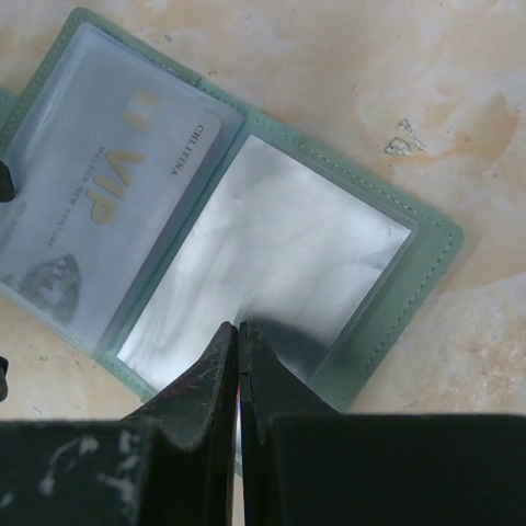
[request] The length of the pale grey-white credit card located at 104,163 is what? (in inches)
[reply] about 3.8 in
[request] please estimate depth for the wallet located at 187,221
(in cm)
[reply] about 15.7 cm
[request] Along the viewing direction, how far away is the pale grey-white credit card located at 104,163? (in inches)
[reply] about 6.2 in
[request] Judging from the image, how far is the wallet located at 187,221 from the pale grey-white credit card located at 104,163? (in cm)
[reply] about 3.4 cm
